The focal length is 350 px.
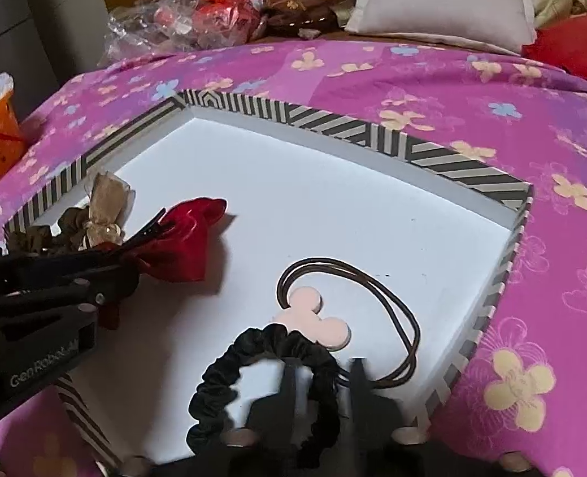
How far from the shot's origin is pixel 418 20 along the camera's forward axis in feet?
1.92

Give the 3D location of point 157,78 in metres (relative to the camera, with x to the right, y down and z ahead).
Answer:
(-0.242, -0.289, 0.540)

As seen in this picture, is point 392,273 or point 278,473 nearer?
point 278,473

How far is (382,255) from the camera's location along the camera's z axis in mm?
182

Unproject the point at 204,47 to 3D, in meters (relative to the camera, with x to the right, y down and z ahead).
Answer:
(-0.210, -0.448, 0.705)

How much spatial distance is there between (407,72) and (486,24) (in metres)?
0.42

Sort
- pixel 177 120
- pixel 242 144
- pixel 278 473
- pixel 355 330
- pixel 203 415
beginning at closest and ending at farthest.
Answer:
pixel 278 473 < pixel 203 415 < pixel 355 330 < pixel 242 144 < pixel 177 120

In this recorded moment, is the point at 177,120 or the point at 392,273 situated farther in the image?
the point at 177,120

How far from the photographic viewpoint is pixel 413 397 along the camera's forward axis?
0.414 feet

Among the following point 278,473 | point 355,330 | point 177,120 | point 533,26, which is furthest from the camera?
point 533,26

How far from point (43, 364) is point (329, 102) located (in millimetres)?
308

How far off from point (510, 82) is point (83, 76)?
86.5 centimetres

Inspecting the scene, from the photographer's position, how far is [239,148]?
0.928ft

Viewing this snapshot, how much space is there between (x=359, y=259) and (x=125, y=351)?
13.7 cm

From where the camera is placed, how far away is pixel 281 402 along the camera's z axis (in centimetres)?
9.2

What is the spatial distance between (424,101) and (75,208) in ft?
1.06

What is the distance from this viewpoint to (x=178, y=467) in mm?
66

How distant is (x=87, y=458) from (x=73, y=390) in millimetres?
36

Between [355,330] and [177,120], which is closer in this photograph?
[355,330]

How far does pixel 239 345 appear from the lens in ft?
0.49

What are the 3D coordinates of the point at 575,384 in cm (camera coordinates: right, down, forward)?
(13.2, 6.4, 11.3)

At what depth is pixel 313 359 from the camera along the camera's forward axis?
136mm

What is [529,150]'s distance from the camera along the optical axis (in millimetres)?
241
